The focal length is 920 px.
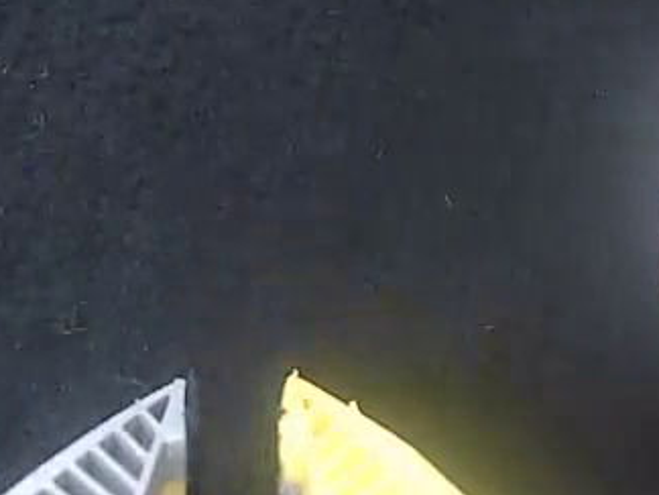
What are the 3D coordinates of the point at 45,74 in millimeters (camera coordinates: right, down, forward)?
(-56, -34, 181)

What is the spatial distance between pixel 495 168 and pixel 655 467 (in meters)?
0.07

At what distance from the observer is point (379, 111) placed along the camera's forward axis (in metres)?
0.19

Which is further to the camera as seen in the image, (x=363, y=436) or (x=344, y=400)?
(x=344, y=400)

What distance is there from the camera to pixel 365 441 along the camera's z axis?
4.75 inches

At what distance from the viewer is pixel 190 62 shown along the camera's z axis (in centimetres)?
18.8

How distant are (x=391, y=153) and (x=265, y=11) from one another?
0.131 feet

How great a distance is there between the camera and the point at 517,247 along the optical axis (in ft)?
0.63

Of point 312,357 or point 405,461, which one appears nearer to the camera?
point 405,461

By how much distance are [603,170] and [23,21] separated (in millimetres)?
123

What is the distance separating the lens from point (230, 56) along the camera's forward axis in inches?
7.48

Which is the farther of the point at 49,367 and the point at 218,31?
the point at 218,31

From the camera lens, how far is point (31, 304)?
0.17m

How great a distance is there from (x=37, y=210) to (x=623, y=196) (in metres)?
0.12

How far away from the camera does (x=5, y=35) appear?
0.18 meters

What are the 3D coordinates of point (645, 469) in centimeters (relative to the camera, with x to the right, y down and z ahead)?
(6.2, 4.3, 18.4)

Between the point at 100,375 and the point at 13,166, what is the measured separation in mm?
44

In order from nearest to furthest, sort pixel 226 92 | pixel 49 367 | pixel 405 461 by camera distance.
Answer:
pixel 405 461 → pixel 49 367 → pixel 226 92

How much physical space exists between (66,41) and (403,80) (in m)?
0.07

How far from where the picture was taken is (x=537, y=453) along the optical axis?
0.18 m

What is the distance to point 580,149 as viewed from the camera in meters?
0.20

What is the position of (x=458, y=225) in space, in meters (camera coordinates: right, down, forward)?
(0.026, -0.005, 0.190)

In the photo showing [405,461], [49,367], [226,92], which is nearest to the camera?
[405,461]
